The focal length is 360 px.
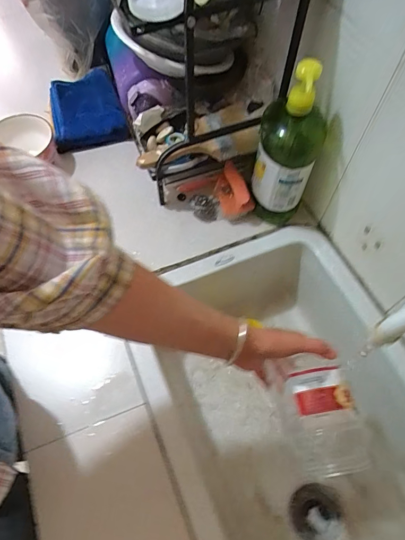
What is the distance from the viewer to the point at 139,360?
559 mm

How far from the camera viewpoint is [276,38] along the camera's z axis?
613mm

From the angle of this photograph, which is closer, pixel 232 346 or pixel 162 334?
pixel 162 334

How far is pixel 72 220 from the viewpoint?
0.891ft

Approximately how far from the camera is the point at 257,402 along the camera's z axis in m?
0.69

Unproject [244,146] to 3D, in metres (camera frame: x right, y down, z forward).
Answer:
(0.073, -0.217, 0.655)

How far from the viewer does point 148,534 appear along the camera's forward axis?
20.35 inches

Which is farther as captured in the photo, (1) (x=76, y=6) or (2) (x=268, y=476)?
(1) (x=76, y=6)

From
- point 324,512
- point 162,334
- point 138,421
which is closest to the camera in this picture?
point 162,334

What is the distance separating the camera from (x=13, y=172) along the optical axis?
9.91 inches

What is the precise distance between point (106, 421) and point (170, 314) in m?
0.26

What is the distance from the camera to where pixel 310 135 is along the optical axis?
0.57 metres

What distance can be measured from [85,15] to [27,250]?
2.394ft

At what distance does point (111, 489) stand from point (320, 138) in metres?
0.63

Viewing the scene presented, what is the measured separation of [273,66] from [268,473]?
745mm

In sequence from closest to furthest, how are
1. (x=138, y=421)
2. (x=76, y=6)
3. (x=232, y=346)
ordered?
(x=232, y=346)
(x=138, y=421)
(x=76, y=6)

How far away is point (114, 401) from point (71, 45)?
0.75m

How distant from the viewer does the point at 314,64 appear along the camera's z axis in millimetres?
495

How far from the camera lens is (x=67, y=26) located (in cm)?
76.9

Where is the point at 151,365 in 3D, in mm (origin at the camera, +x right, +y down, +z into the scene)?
(-81, 151, 557)

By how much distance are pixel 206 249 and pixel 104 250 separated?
42.5 cm

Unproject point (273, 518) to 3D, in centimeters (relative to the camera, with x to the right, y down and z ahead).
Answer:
(12.1, 43.0, 61.1)

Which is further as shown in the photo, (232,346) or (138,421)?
(138,421)
